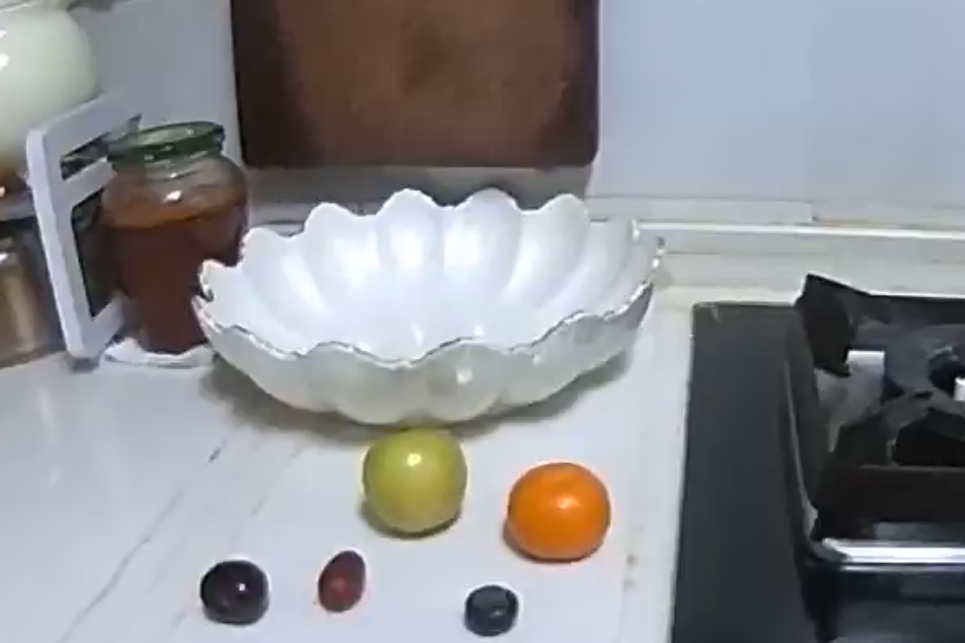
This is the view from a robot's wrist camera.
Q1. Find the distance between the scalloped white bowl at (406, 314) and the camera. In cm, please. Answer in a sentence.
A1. The scalloped white bowl at (406, 314) appears at a camera distance of 67.8 cm.

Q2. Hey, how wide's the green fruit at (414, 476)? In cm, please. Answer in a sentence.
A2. The green fruit at (414, 476) measures 4.7 cm across.

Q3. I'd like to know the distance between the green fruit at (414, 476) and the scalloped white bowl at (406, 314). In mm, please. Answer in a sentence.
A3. The real-world distance between the green fruit at (414, 476) and the scalloped white bowl at (406, 314) is approximately 261 mm.

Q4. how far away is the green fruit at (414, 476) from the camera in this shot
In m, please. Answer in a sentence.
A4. The green fruit at (414, 476) is at a depth of 0.439 m.

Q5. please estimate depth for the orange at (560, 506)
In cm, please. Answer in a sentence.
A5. The orange at (560, 506) appears at a camera distance of 42.8 cm.

